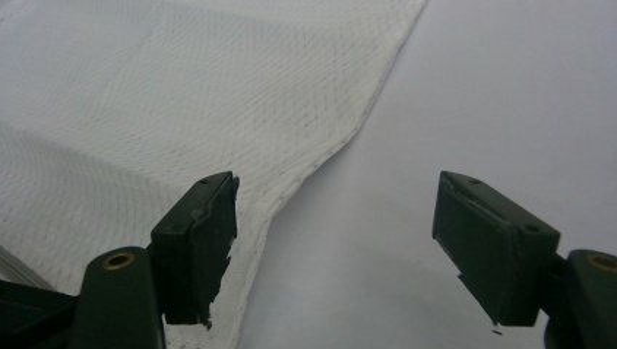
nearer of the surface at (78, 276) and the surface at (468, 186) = The surface at (468, 186).
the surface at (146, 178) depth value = 0.190m.
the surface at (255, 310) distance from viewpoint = 0.151m.
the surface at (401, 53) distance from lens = 0.223m.
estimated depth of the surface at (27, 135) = 0.224m.
